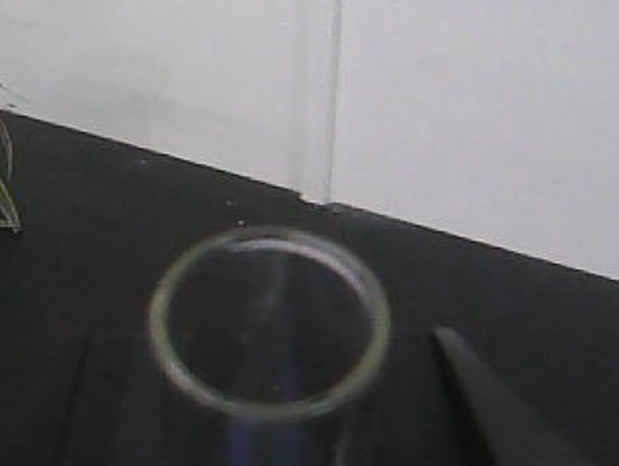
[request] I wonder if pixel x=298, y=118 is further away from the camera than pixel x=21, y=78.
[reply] No.
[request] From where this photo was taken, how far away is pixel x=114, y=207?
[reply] Estimated at 0.944 meters.
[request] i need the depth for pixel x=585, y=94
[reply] It's 0.819 meters away.
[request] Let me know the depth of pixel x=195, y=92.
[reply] Its depth is about 0.998 meters.
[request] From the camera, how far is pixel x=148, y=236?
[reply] Pixel x=148, y=236 sits about 0.899 meters away.
